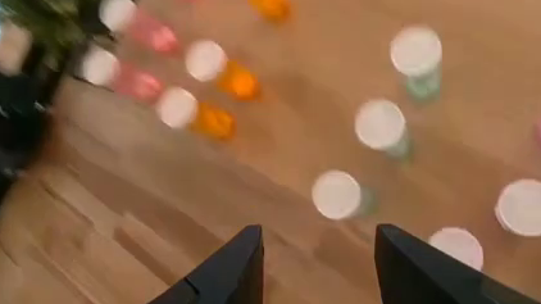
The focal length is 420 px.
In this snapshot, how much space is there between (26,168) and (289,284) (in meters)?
0.458

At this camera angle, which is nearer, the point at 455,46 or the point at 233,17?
the point at 455,46

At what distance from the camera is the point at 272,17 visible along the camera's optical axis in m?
0.330

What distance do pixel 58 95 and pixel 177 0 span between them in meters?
0.359

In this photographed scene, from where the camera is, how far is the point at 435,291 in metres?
0.071

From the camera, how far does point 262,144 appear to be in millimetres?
322

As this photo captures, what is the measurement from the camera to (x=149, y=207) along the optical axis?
21.38 inches

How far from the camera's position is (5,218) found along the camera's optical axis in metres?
0.653

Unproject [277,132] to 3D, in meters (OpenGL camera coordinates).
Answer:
(0.006, 0.014, -0.318)

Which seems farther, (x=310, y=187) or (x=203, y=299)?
(x=310, y=187)

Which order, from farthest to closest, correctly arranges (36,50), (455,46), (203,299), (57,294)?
(36,50) > (57,294) > (455,46) > (203,299)

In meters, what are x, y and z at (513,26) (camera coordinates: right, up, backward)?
(0.155, 0.080, -0.261)

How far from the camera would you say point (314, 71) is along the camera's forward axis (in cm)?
31.4

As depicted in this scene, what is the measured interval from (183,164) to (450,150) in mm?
350

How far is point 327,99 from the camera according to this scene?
306mm

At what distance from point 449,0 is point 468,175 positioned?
11.9 centimetres

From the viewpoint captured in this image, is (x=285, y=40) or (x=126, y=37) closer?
(x=285, y=40)

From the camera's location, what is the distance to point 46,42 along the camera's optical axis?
0.468 meters

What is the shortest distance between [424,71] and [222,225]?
1.097 feet

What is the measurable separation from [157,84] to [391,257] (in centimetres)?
31.9

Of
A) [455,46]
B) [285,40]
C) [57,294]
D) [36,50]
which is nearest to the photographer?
[455,46]

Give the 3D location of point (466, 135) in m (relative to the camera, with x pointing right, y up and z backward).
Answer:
(0.125, 0.011, -0.262)

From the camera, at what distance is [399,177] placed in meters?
0.275
